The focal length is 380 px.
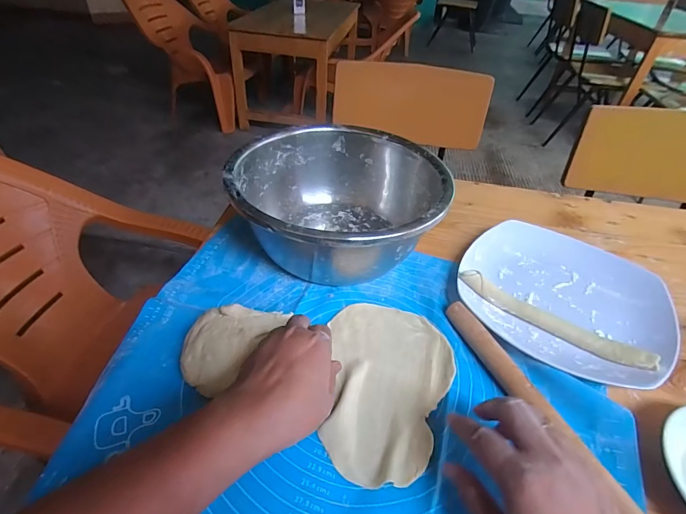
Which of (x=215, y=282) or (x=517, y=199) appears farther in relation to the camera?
(x=517, y=199)

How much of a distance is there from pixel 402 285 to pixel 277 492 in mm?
262

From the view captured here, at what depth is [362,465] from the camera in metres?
0.316

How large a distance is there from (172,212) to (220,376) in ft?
5.500

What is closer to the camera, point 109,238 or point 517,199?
point 517,199

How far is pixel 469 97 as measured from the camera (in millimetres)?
978

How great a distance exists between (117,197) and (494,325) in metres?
1.674

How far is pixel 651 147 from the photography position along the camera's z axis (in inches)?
32.66

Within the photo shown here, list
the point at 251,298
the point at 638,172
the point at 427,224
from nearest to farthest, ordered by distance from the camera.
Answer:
the point at 427,224
the point at 251,298
the point at 638,172

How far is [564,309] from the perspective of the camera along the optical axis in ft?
1.487

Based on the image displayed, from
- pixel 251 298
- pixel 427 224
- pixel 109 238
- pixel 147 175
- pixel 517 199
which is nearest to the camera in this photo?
pixel 427 224

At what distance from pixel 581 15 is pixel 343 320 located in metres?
2.523

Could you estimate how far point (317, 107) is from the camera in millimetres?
2087

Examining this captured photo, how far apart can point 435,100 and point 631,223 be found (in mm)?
577

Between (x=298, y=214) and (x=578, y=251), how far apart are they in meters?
0.396

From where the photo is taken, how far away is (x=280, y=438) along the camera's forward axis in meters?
0.262

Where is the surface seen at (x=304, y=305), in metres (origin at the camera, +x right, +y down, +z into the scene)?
(-0.044, 0.056, 0.439)

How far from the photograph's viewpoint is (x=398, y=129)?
1066 millimetres

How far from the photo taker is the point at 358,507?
0.971ft

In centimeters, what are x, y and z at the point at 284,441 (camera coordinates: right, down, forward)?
(-4.0, 12.8, 26.4)

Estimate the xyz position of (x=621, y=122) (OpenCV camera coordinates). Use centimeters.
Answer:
(59.5, -28.7, 81.5)

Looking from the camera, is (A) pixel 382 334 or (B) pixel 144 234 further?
(B) pixel 144 234

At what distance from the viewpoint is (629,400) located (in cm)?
37.9
